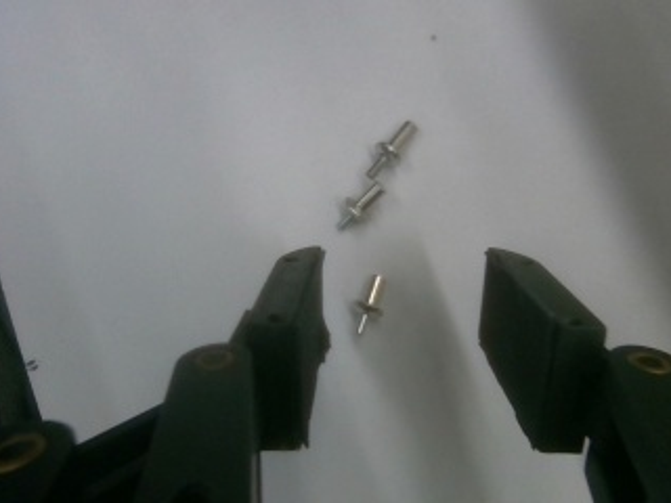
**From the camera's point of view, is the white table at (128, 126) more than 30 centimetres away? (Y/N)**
N

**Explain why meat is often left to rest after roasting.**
Resting helps the meat hold on to its juices, so less runs out when it is cut.

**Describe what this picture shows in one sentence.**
A dark gripper's two jaws are open over a pale surface on which a few small, shiny, pin-like pieces with collars are lying.

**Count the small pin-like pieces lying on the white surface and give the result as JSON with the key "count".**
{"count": 3}

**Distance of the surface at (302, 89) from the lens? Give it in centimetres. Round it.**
14 centimetres or so.

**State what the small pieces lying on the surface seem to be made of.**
They seem to be made of shiny metal.

